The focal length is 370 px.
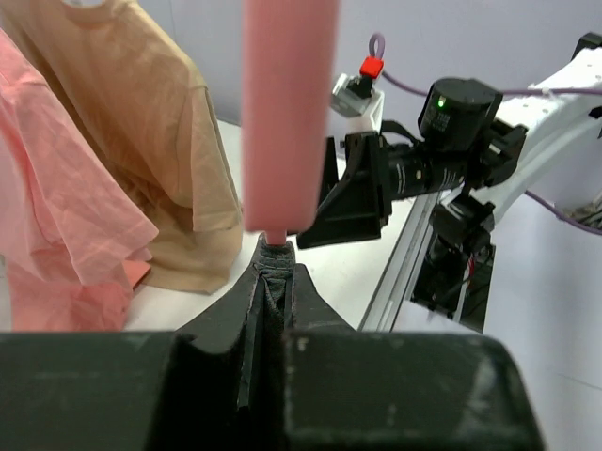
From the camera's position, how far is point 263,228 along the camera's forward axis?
10.7cm

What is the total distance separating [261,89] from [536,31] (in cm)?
73.7

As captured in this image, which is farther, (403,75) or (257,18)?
(403,75)

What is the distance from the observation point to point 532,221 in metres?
0.741

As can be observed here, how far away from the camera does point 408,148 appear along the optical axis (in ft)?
1.268

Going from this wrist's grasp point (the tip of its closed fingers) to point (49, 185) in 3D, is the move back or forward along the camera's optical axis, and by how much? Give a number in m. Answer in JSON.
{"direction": "forward", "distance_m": 0.159}

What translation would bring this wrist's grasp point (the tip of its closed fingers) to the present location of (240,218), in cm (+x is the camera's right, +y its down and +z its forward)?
(-6.9, -3.1, 36.1)

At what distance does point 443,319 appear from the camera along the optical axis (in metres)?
0.566

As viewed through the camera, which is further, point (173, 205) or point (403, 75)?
point (403, 75)

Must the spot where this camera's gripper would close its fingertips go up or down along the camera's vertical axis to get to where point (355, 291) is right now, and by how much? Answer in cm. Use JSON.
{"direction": "down", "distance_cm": 8.5}

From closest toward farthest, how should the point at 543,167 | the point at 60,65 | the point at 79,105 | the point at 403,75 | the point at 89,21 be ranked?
the point at 89,21
the point at 543,167
the point at 60,65
the point at 79,105
the point at 403,75

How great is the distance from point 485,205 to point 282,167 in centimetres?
51.6

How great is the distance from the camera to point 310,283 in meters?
0.119

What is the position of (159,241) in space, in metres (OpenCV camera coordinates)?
(-0.228, 0.020, 0.624)

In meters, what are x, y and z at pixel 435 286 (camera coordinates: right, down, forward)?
(0.232, 0.094, 0.605)

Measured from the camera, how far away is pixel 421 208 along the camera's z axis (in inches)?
29.65

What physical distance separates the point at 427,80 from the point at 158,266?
62.4cm

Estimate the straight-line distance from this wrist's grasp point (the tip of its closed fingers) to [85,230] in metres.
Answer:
0.269

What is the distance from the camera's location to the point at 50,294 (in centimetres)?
52.8

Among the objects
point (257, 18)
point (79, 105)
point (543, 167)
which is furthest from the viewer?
point (79, 105)

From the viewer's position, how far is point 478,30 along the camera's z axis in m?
0.650

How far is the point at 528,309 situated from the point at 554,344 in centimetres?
6.2

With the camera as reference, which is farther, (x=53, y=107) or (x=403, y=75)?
(x=403, y=75)

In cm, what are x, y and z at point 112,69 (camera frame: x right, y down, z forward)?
(-24.6, -21.7, 49.5)

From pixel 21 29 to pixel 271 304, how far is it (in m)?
0.705

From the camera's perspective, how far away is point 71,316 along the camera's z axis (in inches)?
19.98

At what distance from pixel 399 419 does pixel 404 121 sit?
0.852m
